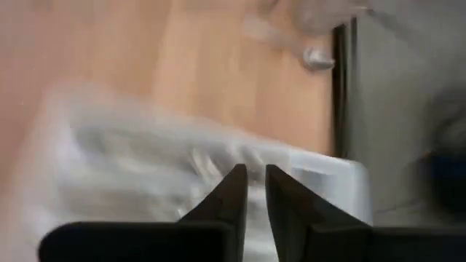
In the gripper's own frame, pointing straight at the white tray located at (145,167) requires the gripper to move down.
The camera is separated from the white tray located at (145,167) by 9.7 inches.
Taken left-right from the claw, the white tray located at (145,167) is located 4.1 inches to the left.
